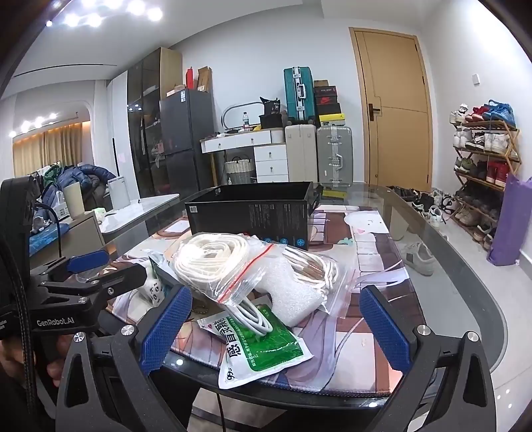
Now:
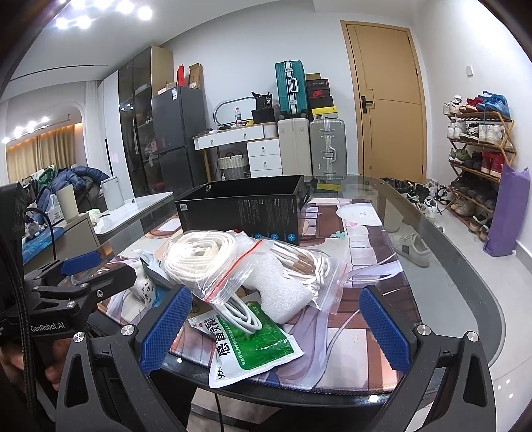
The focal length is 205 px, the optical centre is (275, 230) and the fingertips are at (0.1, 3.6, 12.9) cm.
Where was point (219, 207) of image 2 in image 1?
[229, 211]
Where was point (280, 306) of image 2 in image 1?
[291, 309]
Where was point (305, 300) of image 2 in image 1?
[315, 304]
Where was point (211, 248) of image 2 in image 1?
[223, 251]
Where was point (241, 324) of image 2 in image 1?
[253, 326]
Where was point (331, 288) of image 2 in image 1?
[340, 293]
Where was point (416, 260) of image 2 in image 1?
[419, 268]
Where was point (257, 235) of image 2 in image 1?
[267, 239]
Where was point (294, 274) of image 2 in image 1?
[303, 278]
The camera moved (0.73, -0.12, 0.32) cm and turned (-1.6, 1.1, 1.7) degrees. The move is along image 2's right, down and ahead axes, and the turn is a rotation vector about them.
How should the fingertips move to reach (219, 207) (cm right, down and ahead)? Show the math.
Same point in image 1: (229, 211)
Lens distortion: small
Without the rotation = (229, 211) rotated by (1.6, -1.1, -1.7) degrees = (224, 207)
Shift in x = 224 - 219 = 5 px, too small to triangulate
Depth ≈ 26.3 cm
Right of the camera ≈ -7.5 cm
Down from the camera ≈ -3.0 cm
Offset = (right, down, depth) - fingertips = (-7.5, -3.0, 26.3) - (0.1, 3.6, 12.9) = (-7.6, -6.6, 13.4) cm
Between the fingers? no
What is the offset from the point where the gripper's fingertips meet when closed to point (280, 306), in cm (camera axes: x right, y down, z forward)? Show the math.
Same point in image 1: (291, 309)
Lens distortion: small
Without the rotation = (291, 309) rotated by (1.6, -1.1, -1.7) degrees = (289, 302)
Shift in x = 289 - 280 = 9 px, too small to triangulate
Depth ≈ 14.9 cm
Right of the camera ≈ 0.4 cm
Down from the camera ≈ 5.8 cm
Offset = (right, down, depth) - fingertips = (0.4, 5.8, 14.9) - (0.1, 3.6, 12.9) = (0.3, 2.2, 2.0) cm
Between the fingers? no
